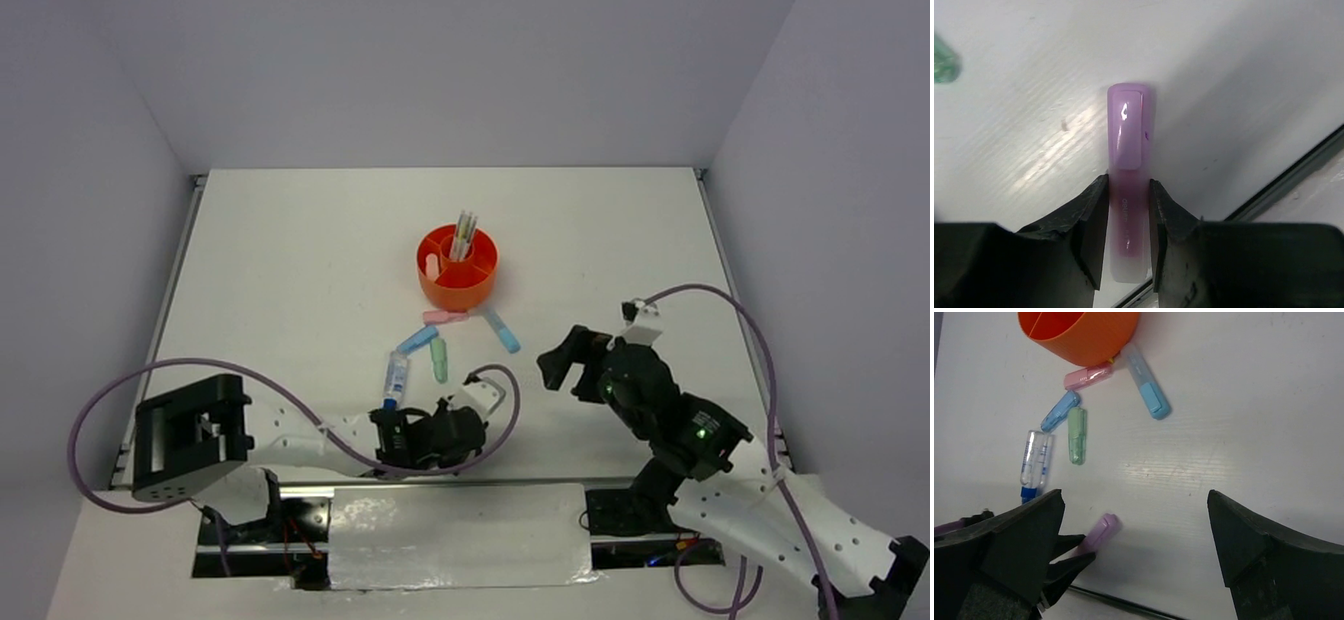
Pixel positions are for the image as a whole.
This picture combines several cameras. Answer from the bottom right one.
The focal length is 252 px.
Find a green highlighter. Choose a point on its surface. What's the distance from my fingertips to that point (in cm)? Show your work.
Where the fingertips would meet: pixel (1134, 496), depth ≈ 14.9 cm
Green highlighter: pixel (1077, 435), depth ≈ 36.6 cm
Ahead = object depth - fingertip depth = 36.6 - 14.9 = 21.7 cm
Right of the fingertips ≈ -9.2 cm
Down from the fingertips ≈ -6.1 cm
Distance = √(ahead² + right² + down²) = √(21.7² + (-9.2)² + (-6.1)²) = 24.3 cm
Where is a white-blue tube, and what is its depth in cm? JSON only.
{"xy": [1034, 463], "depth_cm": 39.3}
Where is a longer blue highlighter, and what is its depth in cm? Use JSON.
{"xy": [1145, 383], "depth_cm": 31.6}
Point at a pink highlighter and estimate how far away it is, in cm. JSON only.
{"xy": [1088, 377], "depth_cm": 36.9}
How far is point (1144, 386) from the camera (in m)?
0.314
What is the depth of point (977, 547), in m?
0.074
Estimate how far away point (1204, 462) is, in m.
0.284
